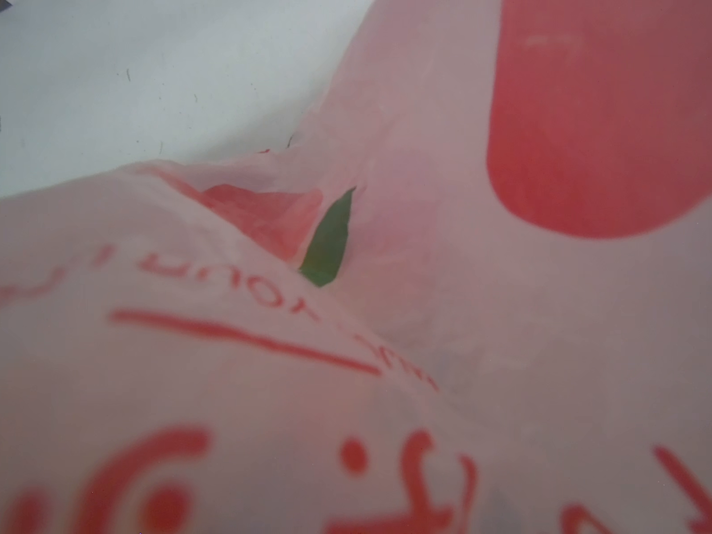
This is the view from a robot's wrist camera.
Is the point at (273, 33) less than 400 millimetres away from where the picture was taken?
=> yes
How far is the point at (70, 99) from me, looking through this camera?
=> 195 millimetres
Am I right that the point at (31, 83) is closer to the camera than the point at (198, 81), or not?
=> no
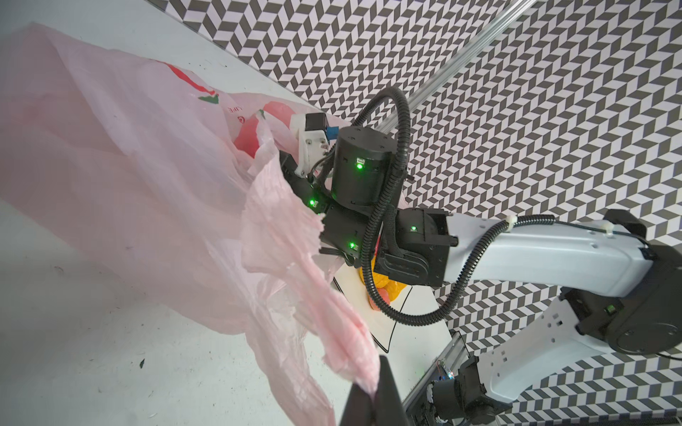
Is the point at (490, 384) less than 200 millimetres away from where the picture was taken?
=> no
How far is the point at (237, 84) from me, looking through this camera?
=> 450 millimetres
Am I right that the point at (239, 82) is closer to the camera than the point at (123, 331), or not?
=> no
